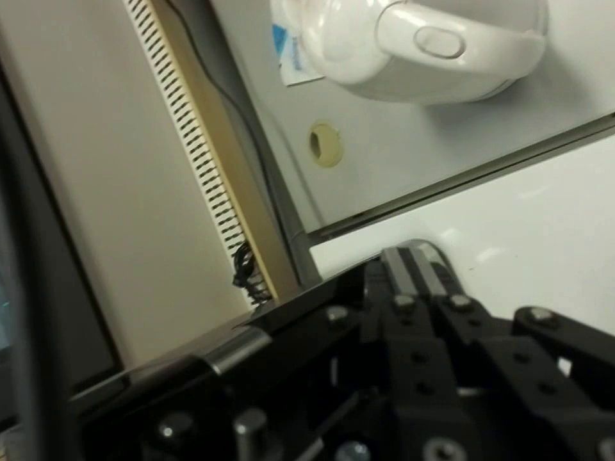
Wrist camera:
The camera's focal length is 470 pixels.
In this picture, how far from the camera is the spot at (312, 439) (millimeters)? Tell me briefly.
The depth of the spot at (312, 439) is 111 mm.
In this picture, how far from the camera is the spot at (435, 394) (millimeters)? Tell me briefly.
The depth of the spot at (435, 394) is 87 mm.
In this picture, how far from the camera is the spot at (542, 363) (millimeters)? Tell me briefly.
The depth of the spot at (542, 363) is 96 mm.
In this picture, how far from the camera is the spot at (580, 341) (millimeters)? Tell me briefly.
The depth of the spot at (580, 341) is 111 mm.
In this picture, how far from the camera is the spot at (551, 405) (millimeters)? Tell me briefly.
The depth of the spot at (551, 405) is 83 mm.
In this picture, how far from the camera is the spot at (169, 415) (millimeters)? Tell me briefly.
The depth of the spot at (169, 415) is 87 mm.
